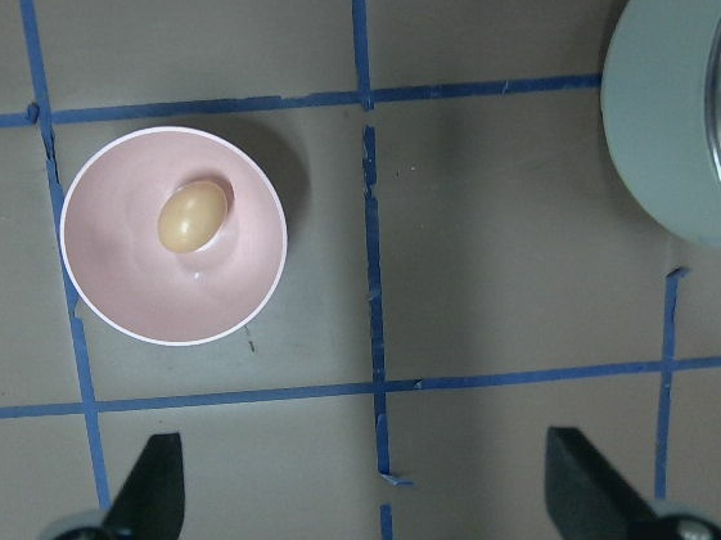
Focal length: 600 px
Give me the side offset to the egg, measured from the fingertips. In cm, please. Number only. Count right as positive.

-10.3

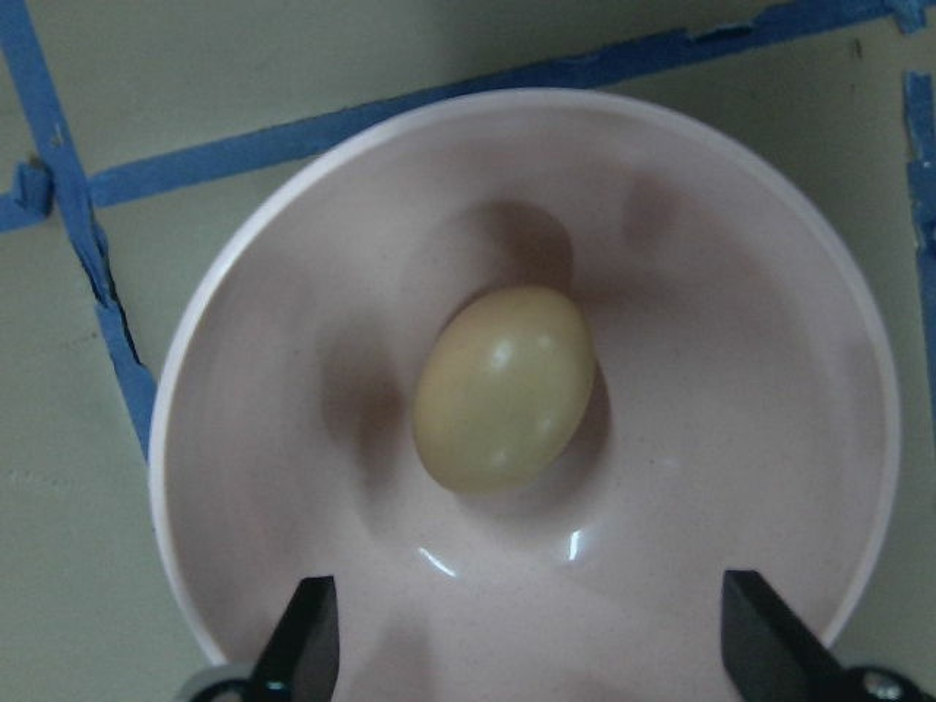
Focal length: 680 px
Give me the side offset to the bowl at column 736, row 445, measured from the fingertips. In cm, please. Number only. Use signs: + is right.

5.9

